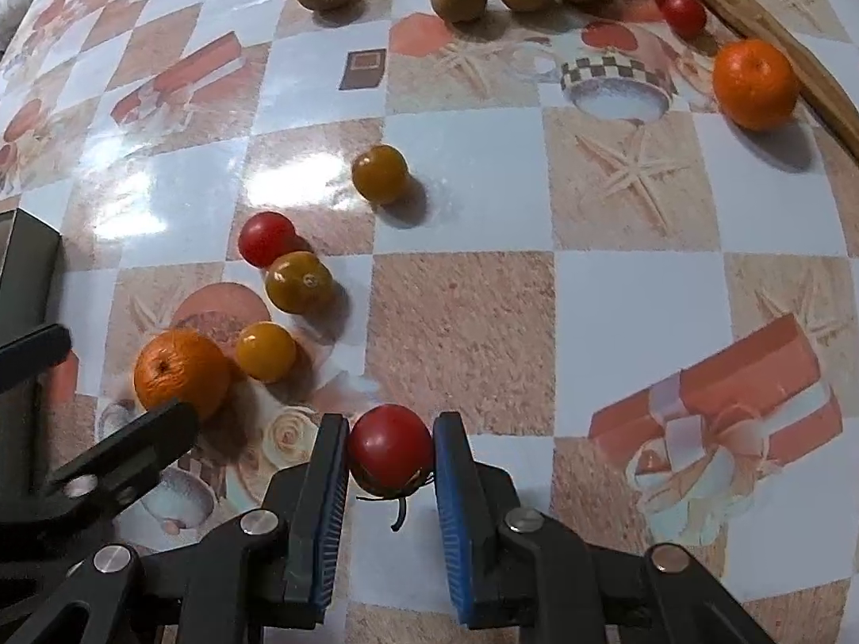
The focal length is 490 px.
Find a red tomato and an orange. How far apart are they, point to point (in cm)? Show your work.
Red tomato: at (389, 448), depth ≈ 11.2 cm
Orange: at (181, 373), depth ≈ 16.1 cm
Difference in the image plane ≈ 7.4 cm
Depth difference = 16.1 - 11.2 = 4.9 cm
Straight-line distance = sqrt(difference in the image plane^2 + depth difference^2) = sqrt(7.4^2 + 4.9^2) = 8.9 cm
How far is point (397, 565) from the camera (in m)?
0.150
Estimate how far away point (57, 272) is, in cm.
23.1
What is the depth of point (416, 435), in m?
0.114
